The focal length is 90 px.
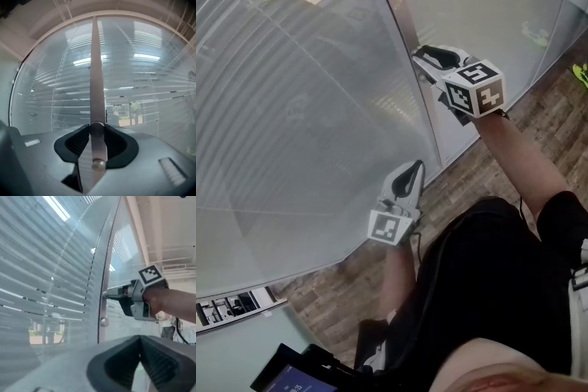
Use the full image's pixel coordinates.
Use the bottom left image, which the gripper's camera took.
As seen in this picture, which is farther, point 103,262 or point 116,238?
point 116,238

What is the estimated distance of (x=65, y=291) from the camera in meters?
0.243

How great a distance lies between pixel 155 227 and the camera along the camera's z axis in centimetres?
190.5

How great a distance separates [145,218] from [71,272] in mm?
2832

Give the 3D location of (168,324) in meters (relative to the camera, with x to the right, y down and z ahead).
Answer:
(1.358, 0.662, 1.443)

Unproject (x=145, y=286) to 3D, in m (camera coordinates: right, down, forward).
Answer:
(0.116, -0.018, 0.206)

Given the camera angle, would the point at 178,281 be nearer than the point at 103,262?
No

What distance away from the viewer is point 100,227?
37.4 centimetres

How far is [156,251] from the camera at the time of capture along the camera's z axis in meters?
2.687

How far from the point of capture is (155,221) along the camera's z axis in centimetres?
176.0

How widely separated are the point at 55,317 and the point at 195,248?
13.401 feet

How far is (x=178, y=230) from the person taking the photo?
1.661 metres

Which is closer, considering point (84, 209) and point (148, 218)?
point (84, 209)

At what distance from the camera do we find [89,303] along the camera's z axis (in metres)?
0.311

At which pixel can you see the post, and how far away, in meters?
[107,258], 0.414 meters

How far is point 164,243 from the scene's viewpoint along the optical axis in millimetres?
2265

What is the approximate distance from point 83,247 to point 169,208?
108.95 inches

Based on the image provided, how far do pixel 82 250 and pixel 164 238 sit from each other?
3222 mm
